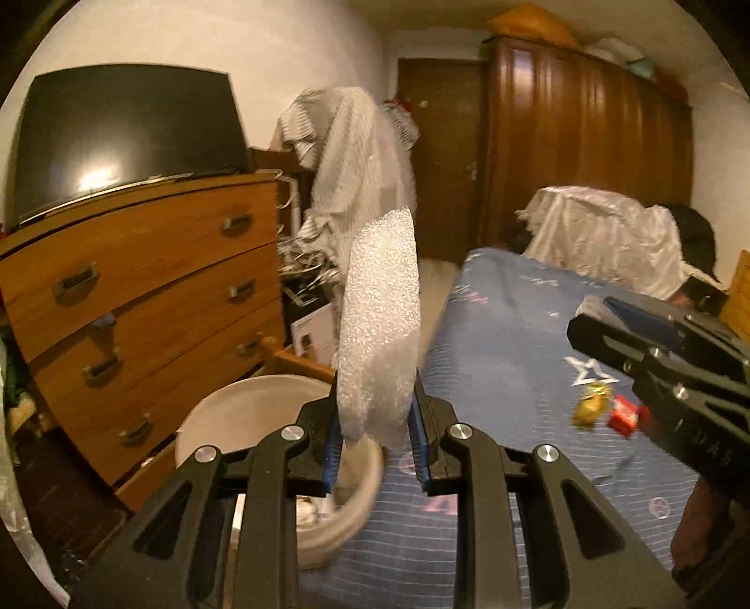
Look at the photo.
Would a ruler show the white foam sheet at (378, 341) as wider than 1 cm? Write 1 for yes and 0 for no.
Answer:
1
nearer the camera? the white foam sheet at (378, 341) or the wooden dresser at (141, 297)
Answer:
white foam sheet
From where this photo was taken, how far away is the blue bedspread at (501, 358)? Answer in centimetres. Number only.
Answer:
50.7
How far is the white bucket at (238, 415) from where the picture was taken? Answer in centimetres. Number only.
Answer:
35.7
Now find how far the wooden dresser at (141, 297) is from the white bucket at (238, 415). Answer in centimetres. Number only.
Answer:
33.5
